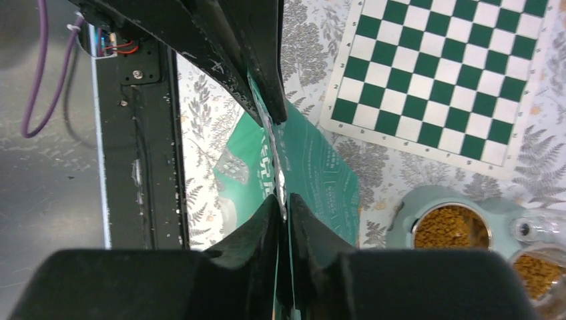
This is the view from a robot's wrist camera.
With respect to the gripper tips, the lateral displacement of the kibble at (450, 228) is 25.9 centimeters to the right.
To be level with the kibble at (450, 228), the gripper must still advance 12.8 centimeters.
